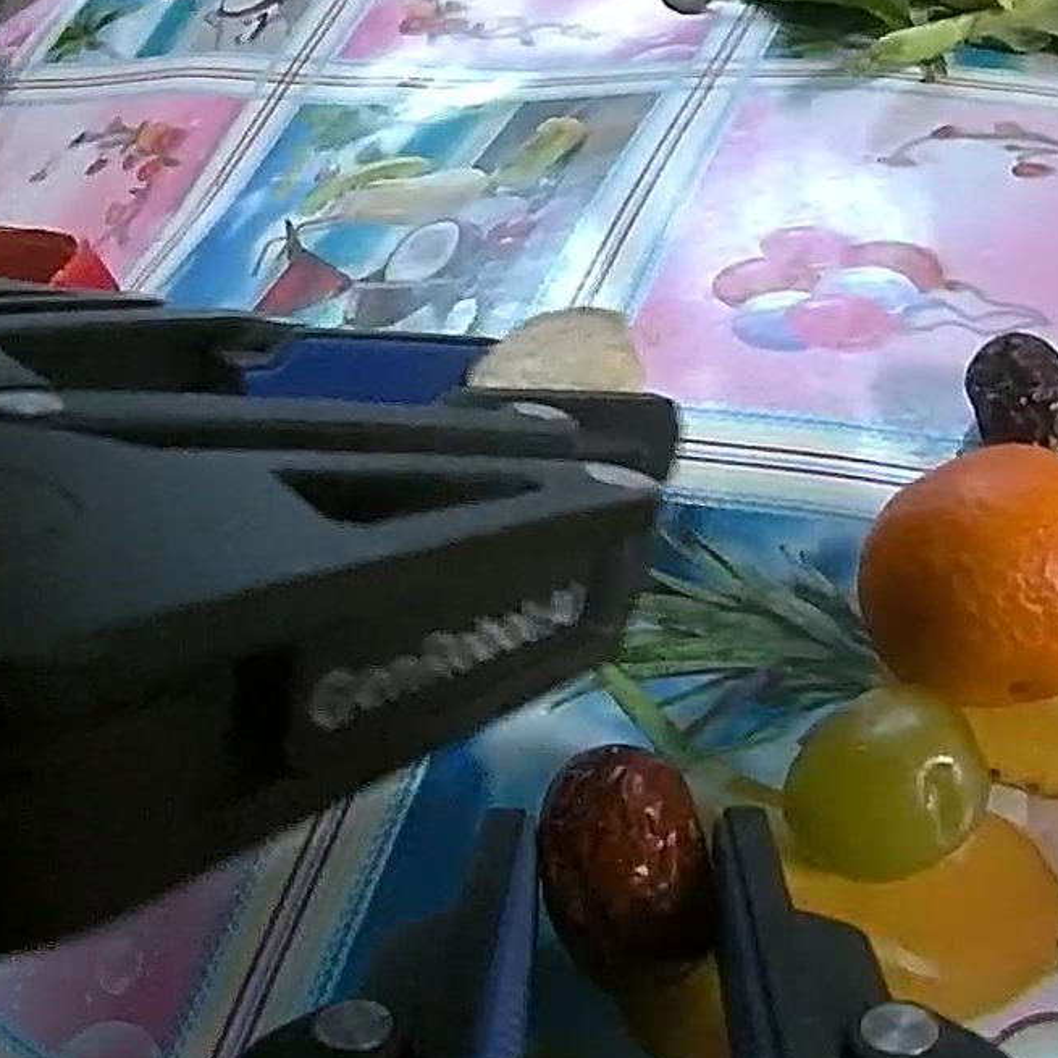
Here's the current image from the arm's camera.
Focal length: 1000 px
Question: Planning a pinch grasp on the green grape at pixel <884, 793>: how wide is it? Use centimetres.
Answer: The green grape at pixel <884, 793> is approximately 2.3 centimetres in width.

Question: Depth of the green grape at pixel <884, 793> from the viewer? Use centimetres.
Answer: In camera coordinates, the green grape at pixel <884, 793> has a depth of 10.3 centimetres.

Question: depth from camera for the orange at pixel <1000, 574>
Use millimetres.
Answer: Along the camera's viewing axis, the orange at pixel <1000, 574> is 103 millimetres out.

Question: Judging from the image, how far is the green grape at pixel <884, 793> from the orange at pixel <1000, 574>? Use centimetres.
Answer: Between the green grape at pixel <884, 793> and the orange at pixel <1000, 574>, the distance is 2.7 centimetres.

